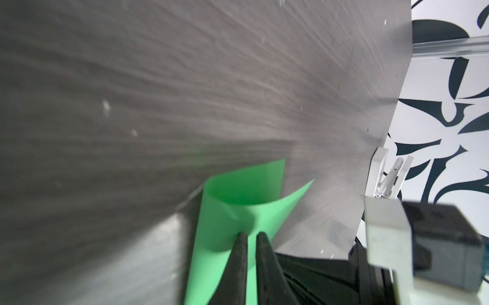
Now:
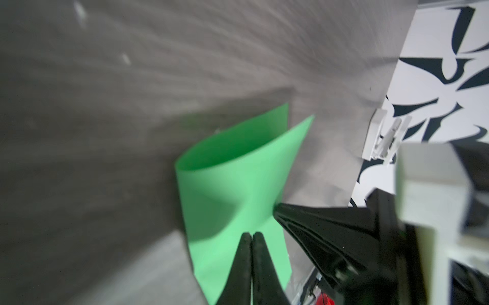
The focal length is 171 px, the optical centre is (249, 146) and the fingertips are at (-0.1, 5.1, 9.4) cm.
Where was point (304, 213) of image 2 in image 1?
[290, 262]
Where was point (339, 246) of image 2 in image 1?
[321, 297]
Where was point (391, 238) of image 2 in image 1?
[369, 293]
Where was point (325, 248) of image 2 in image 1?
[308, 299]
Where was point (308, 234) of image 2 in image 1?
[293, 285]
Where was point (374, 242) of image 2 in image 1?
[354, 294]
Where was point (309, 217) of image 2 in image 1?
[295, 266]
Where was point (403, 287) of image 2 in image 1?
out of view
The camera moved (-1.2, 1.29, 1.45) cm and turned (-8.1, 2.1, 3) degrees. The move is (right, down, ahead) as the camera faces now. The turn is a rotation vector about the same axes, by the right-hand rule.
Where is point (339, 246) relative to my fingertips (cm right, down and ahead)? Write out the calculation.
Match in image 1: (321, 297)
Lens distortion: small
With the camera's turn undone = (321, 297) rotated by (8.1, -2.1, -3) degrees = (313, 254)
Parallax in x = 313 - 339 = -26 px
Pixels from centre = 313 - 249 = 64 px
Depth = (focal length * move right - pixels from centre * move ahead) / parallax = (171 * (-1.2) - 64 * 1.45) / (-26) = (-205.2 - 92.8) / (-26) = -298 / (-26) = 11.5 cm
Right of the camera: about 6.0 cm
Down from the camera: about 6.3 cm
From the fingertips = (right, down, depth) - fingertips = (6.0, 6.3, 11.5) - (-0.1, 5.1, 9.4) = (6.1, 1.2, 2.1) cm
Between the fingers? no
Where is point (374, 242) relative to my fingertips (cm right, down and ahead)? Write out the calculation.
Match in image 1: (354, 294)
Lens distortion: small
With the camera's turn undone = (354, 294) rotated by (8.1, -2.1, -3) degrees = (342, 249)
Parallax in x = 342 - 374 = -32 px
Pixels from centre = 342 - 249 = 93 px
Depth = (focal length * move right - pixels from centre * move ahead) / parallax = (171 * (-1.2) - 93 * 1.45) / (-32) = (-205.2 - 134.85) / (-32) = -340.05 / (-32) = 10.6 cm
Right of the camera: about 7.7 cm
Down from the camera: about 5.6 cm
From the fingertips = (right, down, depth) - fingertips = (7.7, 5.6, 10.6) - (-0.1, 5.1, 9.4) = (7.8, 0.5, 1.2) cm
Between the fingers? no
